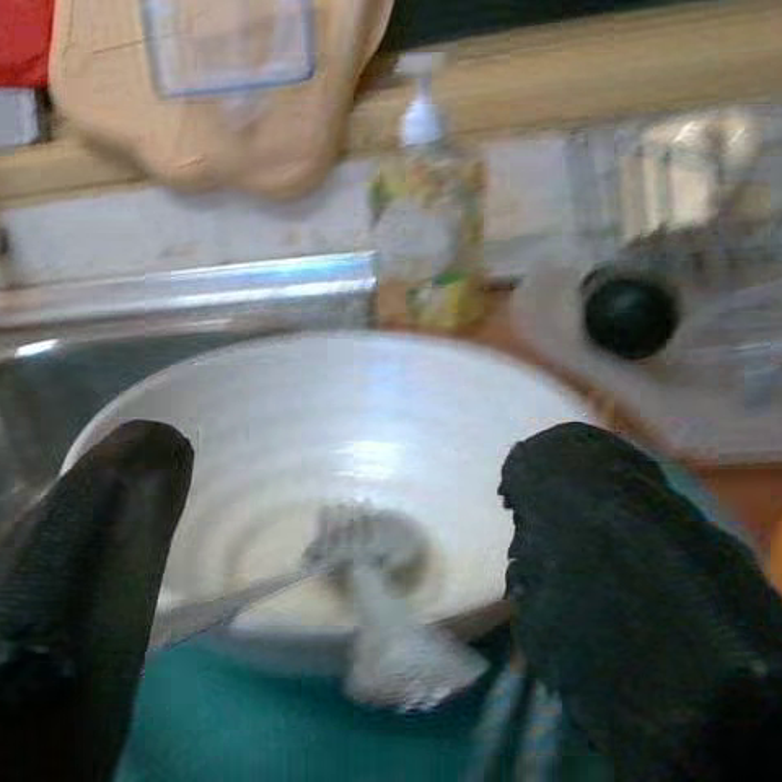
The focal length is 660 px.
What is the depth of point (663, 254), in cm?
43.8
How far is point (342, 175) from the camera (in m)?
0.57
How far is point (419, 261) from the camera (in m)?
0.45
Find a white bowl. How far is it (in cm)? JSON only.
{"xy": [303, 422], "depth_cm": 27.0}
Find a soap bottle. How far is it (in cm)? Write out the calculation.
Position in the image: (426, 191)
Edges: (425, 52), (428, 329)
Span in pixels = sqrt((428 - 425)^2 + (329 - 52)^2) = 277 px
Actual span: about 18.2 cm
Depth = focal length * actual span / span in pixels = 660 * 18.2 / 277 = 43.4 cm
